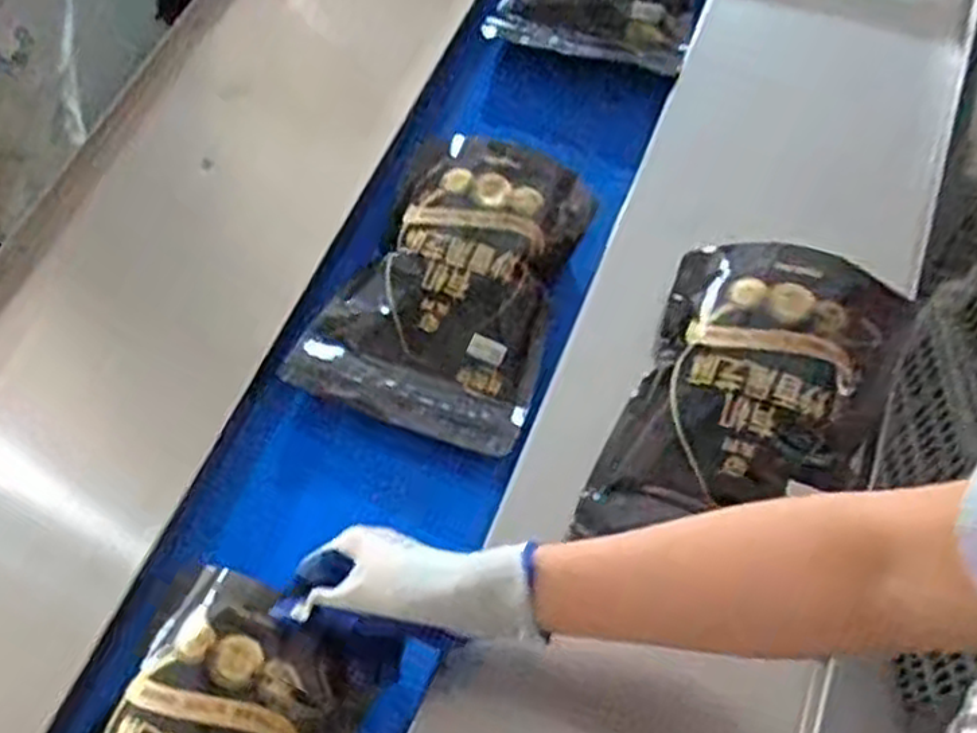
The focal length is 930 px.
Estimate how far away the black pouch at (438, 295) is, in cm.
70.4
